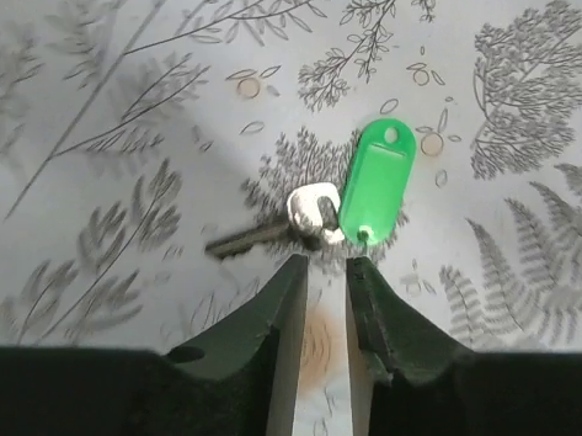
How should I move, left or right, to get my gripper in line with the green tag seen at <383, 160>?
=> Right.
How far is the green tag seen at <383, 160> beyond where the jaws currently end, along the gripper axis?
=> About 0.047m.
